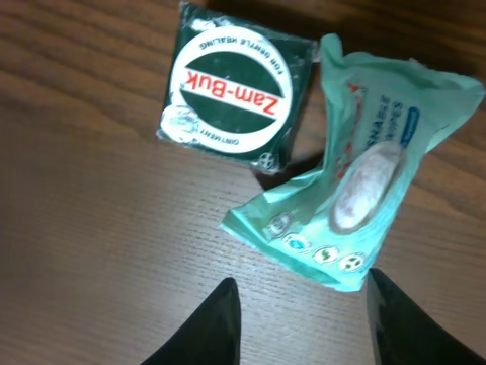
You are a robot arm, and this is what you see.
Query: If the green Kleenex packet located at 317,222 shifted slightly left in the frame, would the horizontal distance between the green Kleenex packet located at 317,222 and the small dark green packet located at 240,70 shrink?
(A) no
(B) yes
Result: (B) yes
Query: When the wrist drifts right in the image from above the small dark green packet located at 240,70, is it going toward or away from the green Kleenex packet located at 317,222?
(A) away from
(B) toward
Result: (B) toward
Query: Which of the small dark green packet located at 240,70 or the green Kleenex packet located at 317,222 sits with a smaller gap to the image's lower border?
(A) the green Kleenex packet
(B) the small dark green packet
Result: (A) the green Kleenex packet
